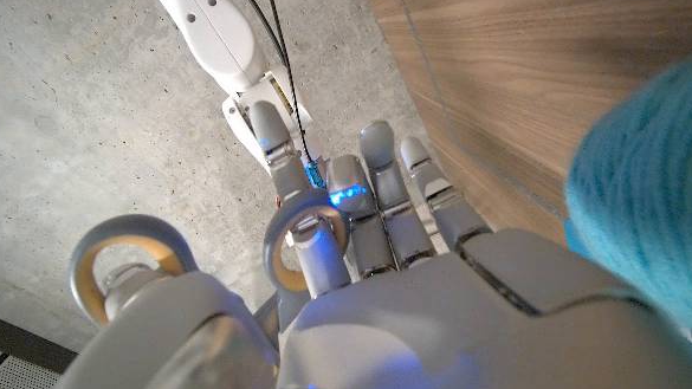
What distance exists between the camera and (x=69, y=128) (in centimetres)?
67.2

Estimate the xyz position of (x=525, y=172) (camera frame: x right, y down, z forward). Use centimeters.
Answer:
(25.2, -2.8, 37.7)

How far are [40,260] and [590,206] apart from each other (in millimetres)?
1325

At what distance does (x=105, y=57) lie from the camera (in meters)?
0.619

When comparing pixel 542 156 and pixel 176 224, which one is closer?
pixel 542 156

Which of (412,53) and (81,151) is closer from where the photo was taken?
(412,53)

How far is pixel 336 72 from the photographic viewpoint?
0.700 m

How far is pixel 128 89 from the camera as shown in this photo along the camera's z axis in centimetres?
65.3

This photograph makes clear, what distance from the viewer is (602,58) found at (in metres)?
0.194

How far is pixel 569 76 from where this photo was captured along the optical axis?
0.227 m

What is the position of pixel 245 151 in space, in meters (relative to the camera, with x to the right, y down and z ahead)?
(-0.292, -0.112, 0.761)

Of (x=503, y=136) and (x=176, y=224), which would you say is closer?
(x=503, y=136)

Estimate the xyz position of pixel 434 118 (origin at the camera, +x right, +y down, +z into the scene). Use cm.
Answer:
(21.5, -16.8, 65.5)

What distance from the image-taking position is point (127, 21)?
1.955ft

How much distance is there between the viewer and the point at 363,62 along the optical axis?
697mm

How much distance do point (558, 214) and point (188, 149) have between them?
0.832 metres

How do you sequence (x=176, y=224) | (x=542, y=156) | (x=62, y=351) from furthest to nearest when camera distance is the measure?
(x=62, y=351) → (x=176, y=224) → (x=542, y=156)

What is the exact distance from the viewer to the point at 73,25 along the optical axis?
0.586m

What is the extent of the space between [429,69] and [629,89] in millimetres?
354

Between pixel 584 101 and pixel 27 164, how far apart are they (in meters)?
1.158

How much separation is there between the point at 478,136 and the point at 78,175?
1017mm

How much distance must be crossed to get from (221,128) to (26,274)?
0.840 meters

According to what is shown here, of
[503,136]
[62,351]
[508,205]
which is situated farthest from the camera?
[62,351]
